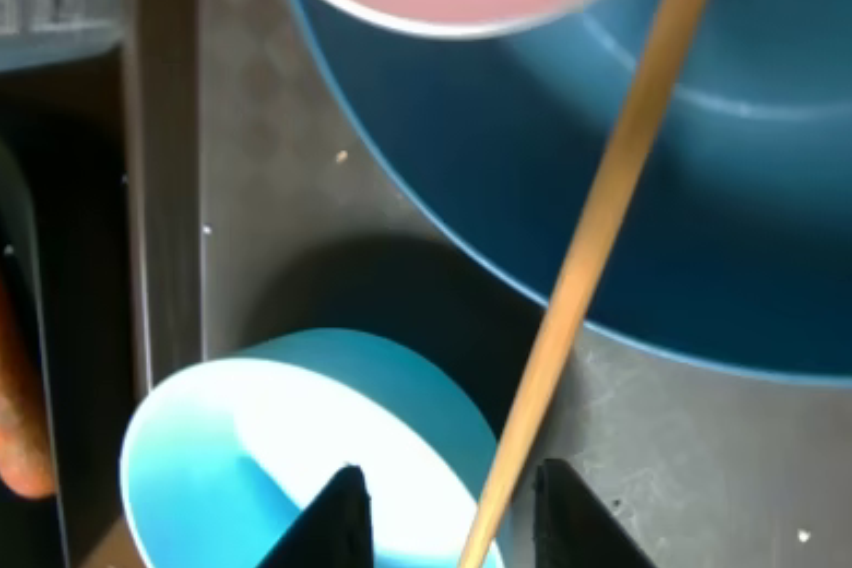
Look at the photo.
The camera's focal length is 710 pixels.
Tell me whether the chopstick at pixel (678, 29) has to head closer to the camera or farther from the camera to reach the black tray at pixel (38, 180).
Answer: farther
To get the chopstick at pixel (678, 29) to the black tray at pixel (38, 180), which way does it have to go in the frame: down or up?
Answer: down
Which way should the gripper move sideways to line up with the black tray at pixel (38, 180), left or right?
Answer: left
